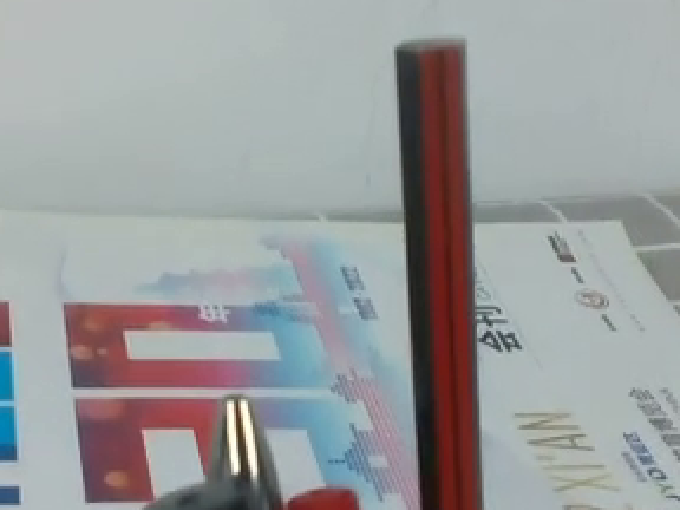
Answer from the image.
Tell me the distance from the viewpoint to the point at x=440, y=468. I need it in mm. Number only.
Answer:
162
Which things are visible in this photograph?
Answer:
The photograph shows a red and black striped pencil-like stick, a pointed metallic tip, a small rounded red object and printed sheets on a surface.
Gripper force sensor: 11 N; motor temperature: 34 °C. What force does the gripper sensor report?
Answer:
11 N
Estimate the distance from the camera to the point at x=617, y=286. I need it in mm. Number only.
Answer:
528
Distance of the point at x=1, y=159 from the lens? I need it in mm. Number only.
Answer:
494
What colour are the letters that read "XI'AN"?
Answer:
Gold
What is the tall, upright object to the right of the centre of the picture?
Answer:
It appears to be a pencil with red and black stripes.
